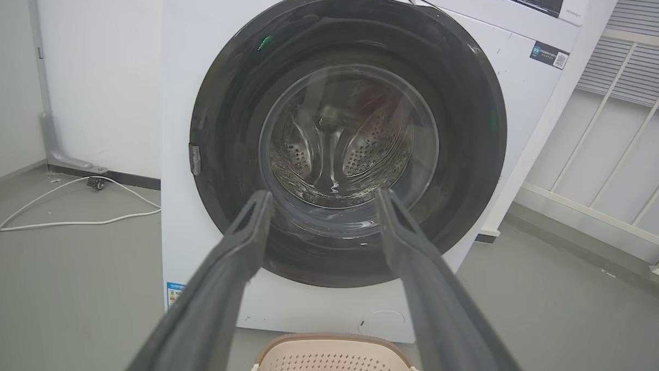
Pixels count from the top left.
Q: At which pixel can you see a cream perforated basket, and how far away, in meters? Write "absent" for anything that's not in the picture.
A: (287, 351), 0.51m
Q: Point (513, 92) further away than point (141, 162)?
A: No
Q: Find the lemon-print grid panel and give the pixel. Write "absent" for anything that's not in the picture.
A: absent
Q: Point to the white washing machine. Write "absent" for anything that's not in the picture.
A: (526, 91)
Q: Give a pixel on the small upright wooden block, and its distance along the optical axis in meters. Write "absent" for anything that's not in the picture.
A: absent
